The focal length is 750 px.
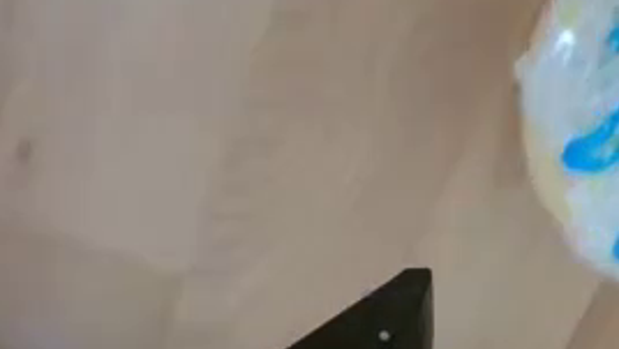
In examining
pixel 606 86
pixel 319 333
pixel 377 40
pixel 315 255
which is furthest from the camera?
pixel 315 255

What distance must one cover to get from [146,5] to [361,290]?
90mm

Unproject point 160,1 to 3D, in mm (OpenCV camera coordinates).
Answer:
(-29, -35, 159)

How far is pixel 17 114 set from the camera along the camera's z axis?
171mm

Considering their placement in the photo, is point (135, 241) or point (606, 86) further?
point (135, 241)

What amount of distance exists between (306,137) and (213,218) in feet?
0.094

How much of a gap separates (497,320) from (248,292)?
6.0 cm

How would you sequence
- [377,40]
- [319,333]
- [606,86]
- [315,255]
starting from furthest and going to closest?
[315,255]
[377,40]
[606,86]
[319,333]

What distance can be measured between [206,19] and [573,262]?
0.100 m

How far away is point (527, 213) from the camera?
0.169 m

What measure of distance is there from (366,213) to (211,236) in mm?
35

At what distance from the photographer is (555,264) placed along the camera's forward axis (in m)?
0.173

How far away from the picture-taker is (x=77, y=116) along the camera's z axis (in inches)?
6.68

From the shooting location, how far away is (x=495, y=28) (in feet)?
0.505

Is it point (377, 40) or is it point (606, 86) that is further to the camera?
point (377, 40)

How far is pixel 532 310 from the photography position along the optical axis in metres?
0.179

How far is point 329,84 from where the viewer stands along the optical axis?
162 mm

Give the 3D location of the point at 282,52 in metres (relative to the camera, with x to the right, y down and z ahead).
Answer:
(-0.005, -0.025, 0.160)

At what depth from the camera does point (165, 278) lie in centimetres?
18.3

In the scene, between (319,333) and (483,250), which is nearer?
(319,333)

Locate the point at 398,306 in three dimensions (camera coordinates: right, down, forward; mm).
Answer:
(11, 17, 94)

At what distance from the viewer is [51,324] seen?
0.190 metres
